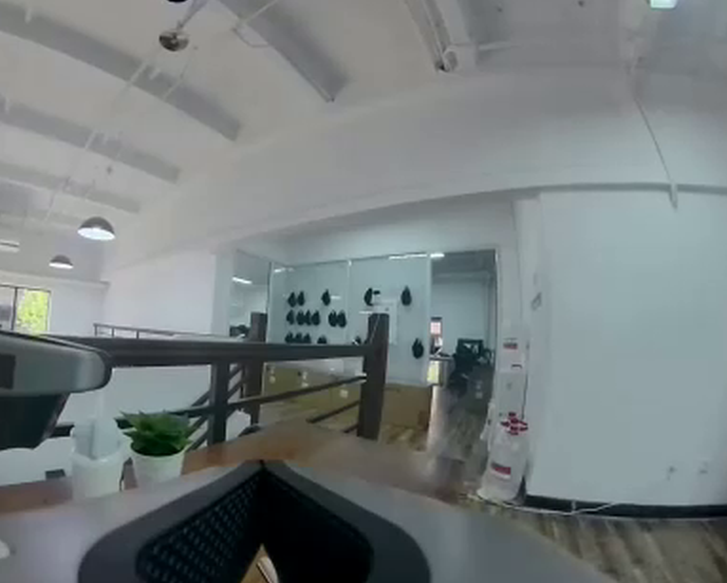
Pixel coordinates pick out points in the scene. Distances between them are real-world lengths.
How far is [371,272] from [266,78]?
2.92 metres

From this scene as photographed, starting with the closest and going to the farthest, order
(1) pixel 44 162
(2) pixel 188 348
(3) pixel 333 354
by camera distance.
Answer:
1. (2) pixel 188 348
2. (3) pixel 333 354
3. (1) pixel 44 162

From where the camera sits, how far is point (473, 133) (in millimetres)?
2239

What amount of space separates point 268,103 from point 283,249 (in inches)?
96.57

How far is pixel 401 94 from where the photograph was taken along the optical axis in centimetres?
255.4

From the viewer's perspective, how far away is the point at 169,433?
1.276 ft

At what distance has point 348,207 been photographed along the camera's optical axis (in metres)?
2.58

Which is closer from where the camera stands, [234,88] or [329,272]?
[234,88]

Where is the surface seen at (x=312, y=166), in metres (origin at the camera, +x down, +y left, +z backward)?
(-1.297, 0.469, -2.867)

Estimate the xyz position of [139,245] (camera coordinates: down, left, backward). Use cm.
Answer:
(-99.2, 411.7, -432.1)

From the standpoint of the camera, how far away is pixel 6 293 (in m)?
2.87

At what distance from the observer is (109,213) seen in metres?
4.13

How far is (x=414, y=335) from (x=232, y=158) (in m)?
3.48

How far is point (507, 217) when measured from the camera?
3.82 m

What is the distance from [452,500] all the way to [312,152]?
3093 mm

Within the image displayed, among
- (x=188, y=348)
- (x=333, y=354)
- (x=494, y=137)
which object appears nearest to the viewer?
(x=188, y=348)

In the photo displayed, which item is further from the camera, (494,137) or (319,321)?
(319,321)

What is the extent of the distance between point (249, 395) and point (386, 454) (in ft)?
7.75

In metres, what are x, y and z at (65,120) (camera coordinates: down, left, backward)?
(-2.429, 3.520, -2.125)

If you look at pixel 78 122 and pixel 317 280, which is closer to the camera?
pixel 78 122

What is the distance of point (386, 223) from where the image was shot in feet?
14.69

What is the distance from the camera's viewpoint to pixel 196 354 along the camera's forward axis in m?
0.76

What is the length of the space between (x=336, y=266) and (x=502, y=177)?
10.021ft
